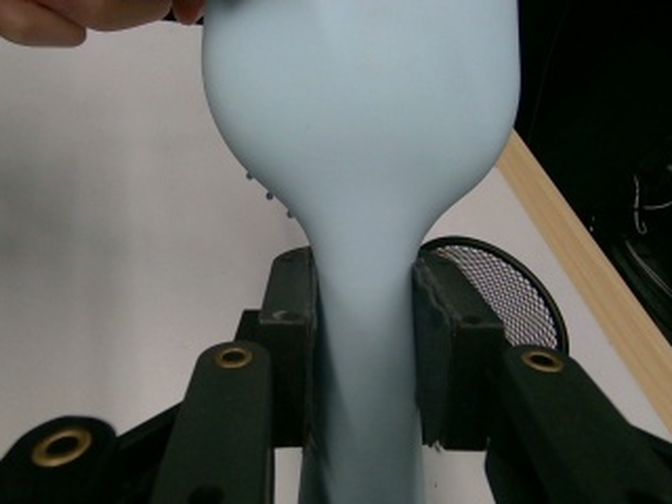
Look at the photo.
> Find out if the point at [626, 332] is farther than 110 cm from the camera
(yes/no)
no
